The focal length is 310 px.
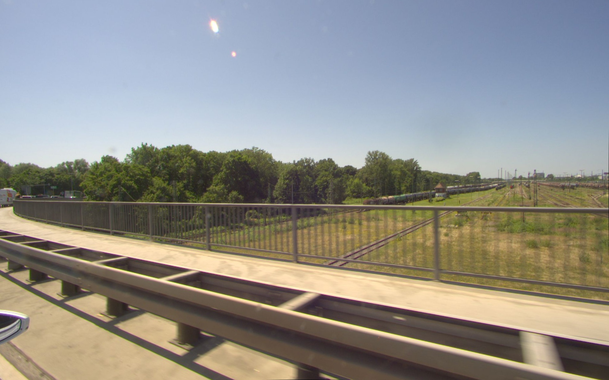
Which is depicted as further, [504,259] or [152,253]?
[504,259]

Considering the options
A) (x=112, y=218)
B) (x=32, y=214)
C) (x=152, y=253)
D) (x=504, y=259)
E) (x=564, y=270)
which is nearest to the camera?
(x=152, y=253)

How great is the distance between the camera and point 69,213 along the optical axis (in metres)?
12.0

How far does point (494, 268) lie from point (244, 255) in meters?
31.4

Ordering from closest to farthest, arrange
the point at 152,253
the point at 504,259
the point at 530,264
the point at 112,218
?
the point at 152,253 → the point at 112,218 → the point at 530,264 → the point at 504,259

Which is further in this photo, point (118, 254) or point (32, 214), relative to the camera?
point (32, 214)

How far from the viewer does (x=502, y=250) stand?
145 feet

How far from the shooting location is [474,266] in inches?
1411

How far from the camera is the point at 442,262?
3819 cm

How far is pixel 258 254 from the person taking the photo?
1799 inches

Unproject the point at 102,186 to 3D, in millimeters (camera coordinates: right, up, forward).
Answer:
(-47404, 2157, 72885)

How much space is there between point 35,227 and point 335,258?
34.9 m

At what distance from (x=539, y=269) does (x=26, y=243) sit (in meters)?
43.0

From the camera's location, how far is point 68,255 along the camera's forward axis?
439 centimetres

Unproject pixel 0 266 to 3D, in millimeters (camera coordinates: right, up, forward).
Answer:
(-5883, -1311, 6025)

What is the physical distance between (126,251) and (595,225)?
278 ft

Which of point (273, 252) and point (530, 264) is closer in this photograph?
point (530, 264)

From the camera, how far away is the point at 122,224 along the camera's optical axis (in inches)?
362

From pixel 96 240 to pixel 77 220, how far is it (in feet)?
12.4

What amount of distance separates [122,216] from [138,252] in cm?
291

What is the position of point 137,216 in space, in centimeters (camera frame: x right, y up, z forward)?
(-459, -55, 854)

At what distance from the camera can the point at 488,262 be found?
37779 millimetres

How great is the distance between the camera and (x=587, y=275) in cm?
3196
